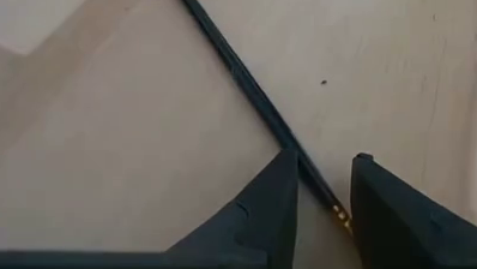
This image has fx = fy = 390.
Q1. Along the gripper's own up/down axis, how far is the thin dark paintbrush at (225, 58) from the gripper's pointing line?
A. 30 mm up B. 30 mm down
A1. A

Q2. How far away along the pointing direction is the thin dark paintbrush at (225, 58) from the gripper fingertips?
A2. 25 mm

Q3. so is the thin dark paintbrush at (225, 58) left of the tool tip or what
A. Yes B. No
A3. A

